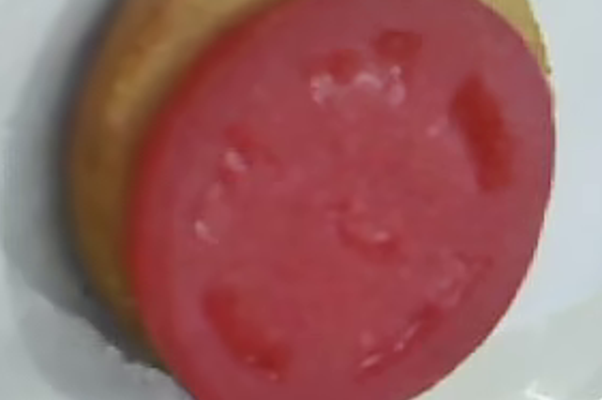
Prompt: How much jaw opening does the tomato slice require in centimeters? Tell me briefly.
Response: Probably around 8 cm.

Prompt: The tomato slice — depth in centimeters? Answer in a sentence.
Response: The camera is 17 cm from the tomato slice.

